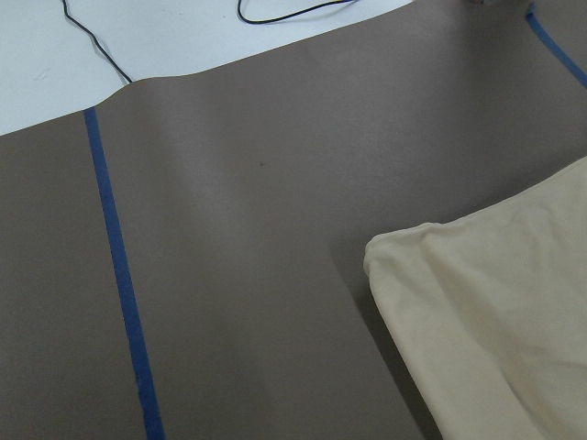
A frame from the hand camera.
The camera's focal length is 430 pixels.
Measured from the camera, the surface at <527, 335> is 263 millimeters away.
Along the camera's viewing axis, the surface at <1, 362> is 274 millimeters out.
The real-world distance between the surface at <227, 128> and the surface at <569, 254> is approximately 268 millimeters.
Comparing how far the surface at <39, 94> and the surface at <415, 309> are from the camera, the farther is the surface at <39, 94>.
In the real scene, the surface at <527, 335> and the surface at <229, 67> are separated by 316 millimeters, point to point.
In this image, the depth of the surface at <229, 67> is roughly 384 millimeters.
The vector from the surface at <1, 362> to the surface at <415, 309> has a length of 270 millimeters.
